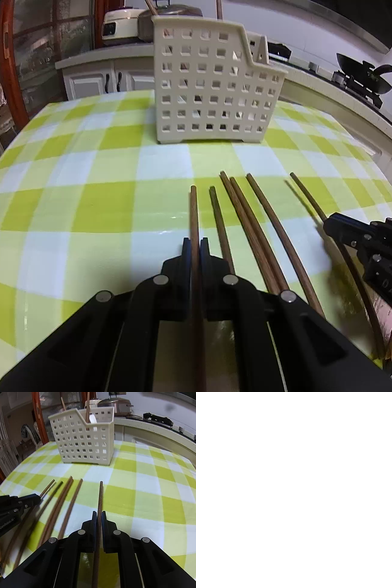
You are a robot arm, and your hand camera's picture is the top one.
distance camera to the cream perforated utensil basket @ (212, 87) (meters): 0.169
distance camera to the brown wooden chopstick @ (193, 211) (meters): 0.156
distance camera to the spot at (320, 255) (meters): 0.137
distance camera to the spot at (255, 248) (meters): 0.136
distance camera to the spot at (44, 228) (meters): 0.129
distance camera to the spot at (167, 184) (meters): 0.176
